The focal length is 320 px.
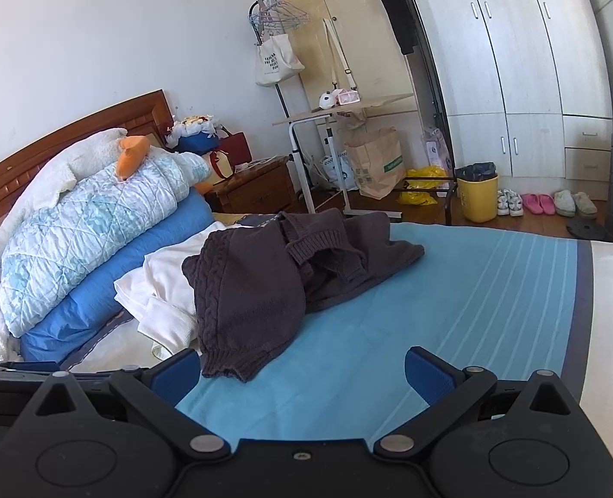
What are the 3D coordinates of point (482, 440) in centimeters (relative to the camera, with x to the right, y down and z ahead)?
(3.6, 3.8, 5.0)

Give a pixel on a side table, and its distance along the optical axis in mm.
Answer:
(340, 108), 1334 mm

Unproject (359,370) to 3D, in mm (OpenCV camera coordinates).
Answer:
(67, 150, 380)

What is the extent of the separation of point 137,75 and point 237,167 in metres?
0.709

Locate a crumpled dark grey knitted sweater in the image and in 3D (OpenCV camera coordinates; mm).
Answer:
[258, 289], at (-72, 61, 478)

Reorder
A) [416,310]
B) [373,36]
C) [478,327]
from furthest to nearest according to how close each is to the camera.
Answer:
[373,36], [416,310], [478,327]

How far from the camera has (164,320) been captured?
516 mm

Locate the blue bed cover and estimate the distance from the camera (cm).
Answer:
(455,306), 42.6 cm

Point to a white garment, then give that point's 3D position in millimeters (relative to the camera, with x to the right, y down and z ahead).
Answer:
(162, 289), at (-276, 74, 574)

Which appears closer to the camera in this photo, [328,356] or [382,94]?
[328,356]

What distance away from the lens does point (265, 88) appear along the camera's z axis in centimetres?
186.4

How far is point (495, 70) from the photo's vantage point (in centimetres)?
129.9

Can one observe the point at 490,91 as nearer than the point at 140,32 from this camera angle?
No

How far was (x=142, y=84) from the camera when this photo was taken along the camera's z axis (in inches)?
49.52

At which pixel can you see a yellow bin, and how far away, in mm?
[477,194], 1373 mm

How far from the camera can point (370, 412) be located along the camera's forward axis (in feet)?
1.043

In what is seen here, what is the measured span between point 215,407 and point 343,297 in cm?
26.5

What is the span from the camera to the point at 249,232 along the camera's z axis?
0.574m

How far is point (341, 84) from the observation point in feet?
6.265

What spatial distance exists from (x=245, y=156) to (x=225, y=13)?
0.975 meters

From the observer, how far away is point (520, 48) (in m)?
1.155

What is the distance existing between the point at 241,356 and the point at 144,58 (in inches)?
59.91
